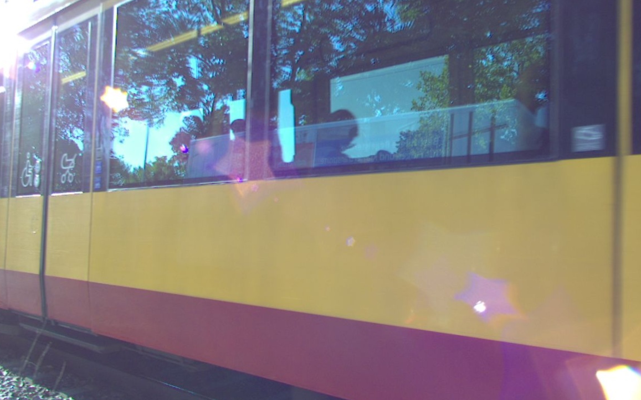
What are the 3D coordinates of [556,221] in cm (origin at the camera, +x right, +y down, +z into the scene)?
(83, 7, 199)

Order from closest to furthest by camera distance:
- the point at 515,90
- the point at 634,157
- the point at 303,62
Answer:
the point at 634,157 < the point at 515,90 < the point at 303,62

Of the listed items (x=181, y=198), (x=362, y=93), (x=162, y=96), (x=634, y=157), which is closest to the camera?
(x=634, y=157)

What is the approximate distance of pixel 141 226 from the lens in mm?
3573

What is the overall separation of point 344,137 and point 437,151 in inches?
19.4

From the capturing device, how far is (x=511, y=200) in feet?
6.87

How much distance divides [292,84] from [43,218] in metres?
2.73

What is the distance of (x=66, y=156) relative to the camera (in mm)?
4462

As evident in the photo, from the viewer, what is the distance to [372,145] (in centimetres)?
248

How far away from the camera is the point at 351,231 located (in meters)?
2.54

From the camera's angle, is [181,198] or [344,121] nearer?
[344,121]

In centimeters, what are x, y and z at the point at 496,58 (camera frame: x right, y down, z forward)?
(66, -52, 213)

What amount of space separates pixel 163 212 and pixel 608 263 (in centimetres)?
249

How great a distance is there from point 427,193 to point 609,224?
2.25ft

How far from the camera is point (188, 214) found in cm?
328

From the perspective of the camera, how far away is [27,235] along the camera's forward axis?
4643mm

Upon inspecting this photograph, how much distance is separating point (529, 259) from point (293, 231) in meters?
1.14

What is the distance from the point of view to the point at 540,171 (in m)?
2.03

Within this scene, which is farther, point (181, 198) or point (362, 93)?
point (181, 198)

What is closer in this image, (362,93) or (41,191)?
(362,93)

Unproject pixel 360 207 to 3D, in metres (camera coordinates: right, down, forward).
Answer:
(0.18, 0.03, 2.51)

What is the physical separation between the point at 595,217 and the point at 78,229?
138 inches

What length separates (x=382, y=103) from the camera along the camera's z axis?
2.44 metres
